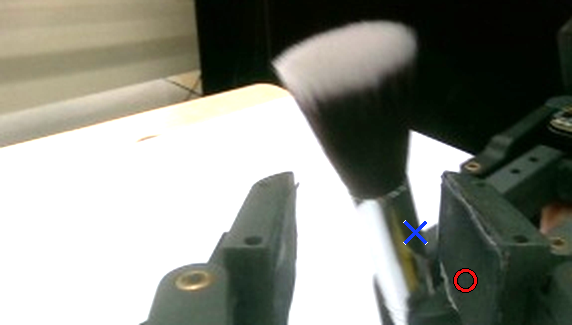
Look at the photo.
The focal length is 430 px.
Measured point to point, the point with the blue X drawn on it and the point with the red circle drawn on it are 0.016 metres apart.
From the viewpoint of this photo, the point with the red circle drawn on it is 0.093 metres away.
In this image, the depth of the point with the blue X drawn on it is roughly 0.095 metres.
